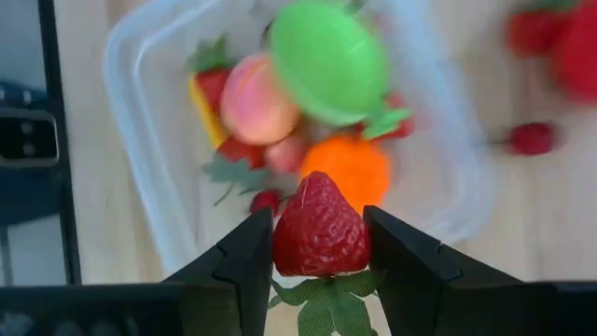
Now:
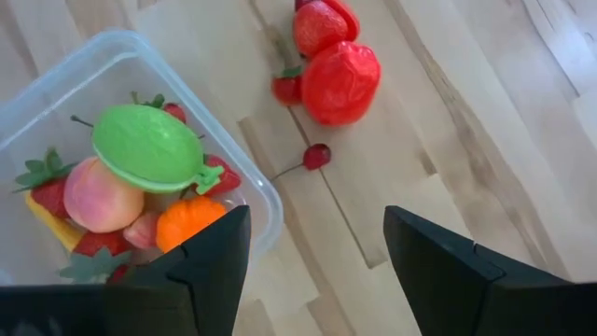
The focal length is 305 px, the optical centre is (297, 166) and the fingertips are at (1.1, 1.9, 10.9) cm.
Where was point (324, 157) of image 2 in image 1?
[544, 144]
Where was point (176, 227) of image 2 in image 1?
[328, 163]
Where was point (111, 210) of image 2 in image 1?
[265, 120]
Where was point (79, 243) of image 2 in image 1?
[223, 144]
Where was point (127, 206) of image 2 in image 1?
[280, 122]
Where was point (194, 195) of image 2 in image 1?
[354, 137]
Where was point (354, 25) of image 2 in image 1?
out of view
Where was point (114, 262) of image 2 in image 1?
[248, 176]
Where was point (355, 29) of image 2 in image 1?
out of view
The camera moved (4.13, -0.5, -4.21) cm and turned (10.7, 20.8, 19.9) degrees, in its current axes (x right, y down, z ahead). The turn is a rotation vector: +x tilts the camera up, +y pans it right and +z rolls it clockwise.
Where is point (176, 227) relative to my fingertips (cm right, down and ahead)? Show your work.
In image 1: (328, 163)
Lens distortion: small
Without the rotation = (328, 163) rotated by (-10.7, -20.8, -19.9) degrees = (224, 230)
Shift in x = 224 - 176 = 48 px
Pixels from centre = 224 - 297 = -73 px
Depth = (focal length * move right - pixels from centre * move ahead) / shift = (305 * 4.13 - (-73) * (-4.21)) / 48 = (1259.65 - 307.33) / 48 = 952.32 / 48 = 19.8 cm
Right of the camera = (x - centre x) * depth / focal length = (176 - 297) * 19.8 / 305 = -7.9 cm
Down from the camera = (y - centre y) * depth / focal length = (227 - 166) * 19.8 / 305 = 4.0 cm
From the fingertips = (right, down, depth) - fingertips = (-7.9, 4.0, 19.8) - (1.1, 1.9, 10.9) = (-9.0, 2.1, 8.9) cm
Between the fingers? no
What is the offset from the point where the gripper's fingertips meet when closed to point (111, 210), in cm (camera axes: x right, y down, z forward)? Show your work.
In image 1: (265, 120)
Lens distortion: small, but the parallax is too slight for a reliable depth
Depth by eye ≈ 20.1 cm
Right of the camera = (x - centre x) * depth / focal length = (111 - 297) * 20.1 / 305 = -12.3 cm
Down from the camera = (y - centre y) * depth / focal length = (210 - 166) * 20.1 / 305 = 2.9 cm
From the fingertips = (right, down, depth) - fingertips = (-12.3, 2.9, 20.1) - (1.1, 1.9, 10.9) = (-13.4, 1.0, 9.2) cm
Between the fingers? no
